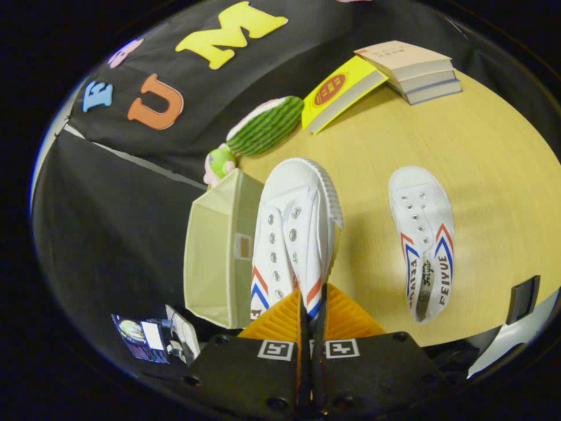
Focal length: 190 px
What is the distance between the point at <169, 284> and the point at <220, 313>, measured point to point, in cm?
96.7 centimeters.
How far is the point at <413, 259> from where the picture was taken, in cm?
20.6 centimeters.
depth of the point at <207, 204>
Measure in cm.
44.5 centimeters.
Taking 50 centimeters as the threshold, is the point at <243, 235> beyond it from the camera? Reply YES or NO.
NO.
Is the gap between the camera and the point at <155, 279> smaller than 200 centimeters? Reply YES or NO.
YES.
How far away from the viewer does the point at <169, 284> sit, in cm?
100.6 centimeters.
